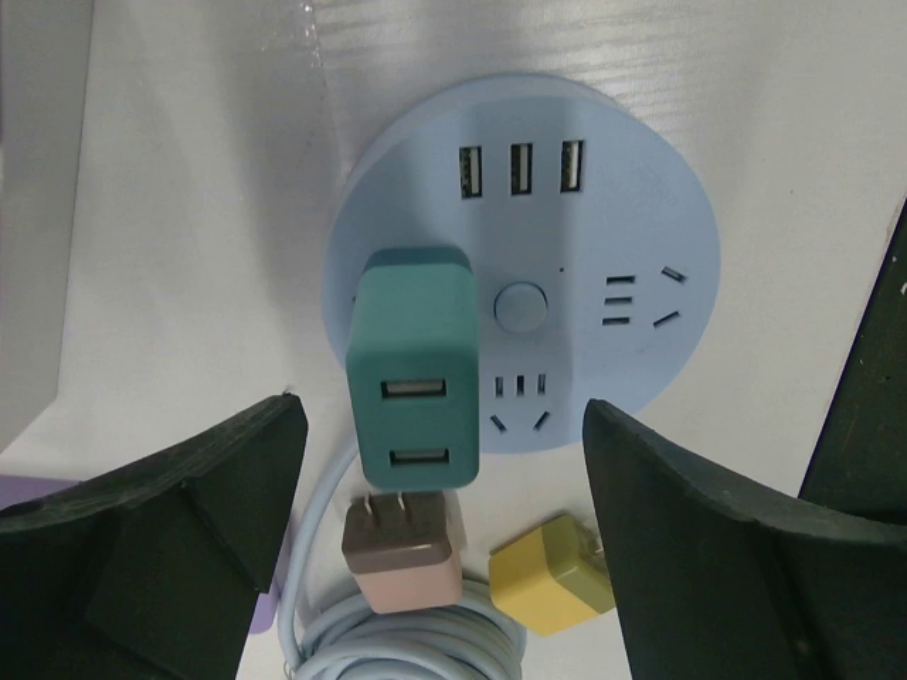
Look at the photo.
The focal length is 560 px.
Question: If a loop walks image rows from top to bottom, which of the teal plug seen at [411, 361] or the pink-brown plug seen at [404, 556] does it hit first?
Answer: the teal plug

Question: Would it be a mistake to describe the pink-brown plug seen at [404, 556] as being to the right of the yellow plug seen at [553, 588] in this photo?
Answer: yes

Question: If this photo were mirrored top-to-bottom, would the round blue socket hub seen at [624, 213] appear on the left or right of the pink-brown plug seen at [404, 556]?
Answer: right

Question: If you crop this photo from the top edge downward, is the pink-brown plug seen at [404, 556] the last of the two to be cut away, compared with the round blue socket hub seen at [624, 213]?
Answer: yes

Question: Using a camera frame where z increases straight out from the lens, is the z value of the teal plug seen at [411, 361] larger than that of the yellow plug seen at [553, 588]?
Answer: no

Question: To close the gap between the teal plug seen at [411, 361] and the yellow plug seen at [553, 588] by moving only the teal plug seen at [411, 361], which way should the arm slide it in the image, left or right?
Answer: right

